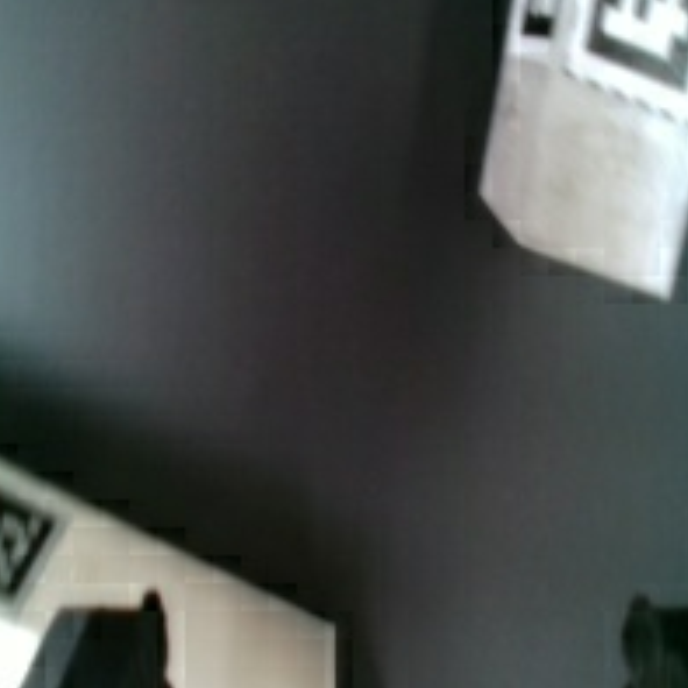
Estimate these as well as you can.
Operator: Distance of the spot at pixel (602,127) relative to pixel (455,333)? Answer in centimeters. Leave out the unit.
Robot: 4.7
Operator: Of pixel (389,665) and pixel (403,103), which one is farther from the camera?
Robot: pixel (389,665)
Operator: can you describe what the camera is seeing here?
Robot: it's a blurry close view of a plain dark surface with two pale, flat-sided pieces on it, one at the top right and one at the bottom left. both are partly cut off and have black and white printed markers on them. dark gripper tips poke in along the bottom edge.
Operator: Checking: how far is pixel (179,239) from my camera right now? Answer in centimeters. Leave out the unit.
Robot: 13.1
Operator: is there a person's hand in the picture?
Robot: no, there isn't
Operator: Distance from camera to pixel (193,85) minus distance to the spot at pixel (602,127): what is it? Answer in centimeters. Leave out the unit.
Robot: 2.7
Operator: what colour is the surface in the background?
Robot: dark grey
